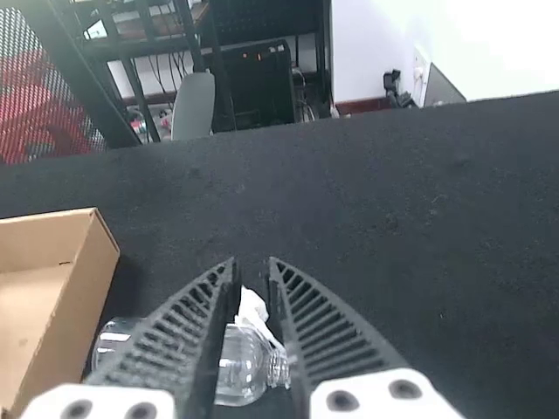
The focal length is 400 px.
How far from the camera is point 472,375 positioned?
220 mm

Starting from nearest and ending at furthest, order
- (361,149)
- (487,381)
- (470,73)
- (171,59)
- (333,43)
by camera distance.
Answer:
(487,381) → (361,149) → (470,73) → (333,43) → (171,59)

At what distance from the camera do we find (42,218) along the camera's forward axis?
0.29 metres

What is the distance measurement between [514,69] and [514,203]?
60.3cm

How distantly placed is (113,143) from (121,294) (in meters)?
0.25

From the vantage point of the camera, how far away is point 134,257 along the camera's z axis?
317mm

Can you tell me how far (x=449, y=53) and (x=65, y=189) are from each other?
0.98 meters

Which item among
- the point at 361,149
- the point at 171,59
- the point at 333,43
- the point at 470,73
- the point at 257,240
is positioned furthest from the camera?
the point at 171,59

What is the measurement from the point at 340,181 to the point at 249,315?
0.512 feet

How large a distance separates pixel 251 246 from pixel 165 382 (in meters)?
0.23

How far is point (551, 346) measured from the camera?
0.738 feet

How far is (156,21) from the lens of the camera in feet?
3.46

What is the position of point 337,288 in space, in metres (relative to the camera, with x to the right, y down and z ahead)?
(0.044, 0.058, 0.274)

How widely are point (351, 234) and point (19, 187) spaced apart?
34.9 centimetres

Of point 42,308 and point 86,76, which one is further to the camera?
point 86,76

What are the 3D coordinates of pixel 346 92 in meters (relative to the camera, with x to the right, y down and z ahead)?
(0.269, -0.414, 1.472)

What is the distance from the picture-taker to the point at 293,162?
1.242ft

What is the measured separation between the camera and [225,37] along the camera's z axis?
4.775 feet

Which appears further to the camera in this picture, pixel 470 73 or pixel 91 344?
pixel 470 73

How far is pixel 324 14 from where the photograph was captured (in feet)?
4.55

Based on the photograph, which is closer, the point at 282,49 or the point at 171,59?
the point at 282,49

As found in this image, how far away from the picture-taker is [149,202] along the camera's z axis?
36.5cm

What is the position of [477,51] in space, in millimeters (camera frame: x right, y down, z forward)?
(458, -345, 894)
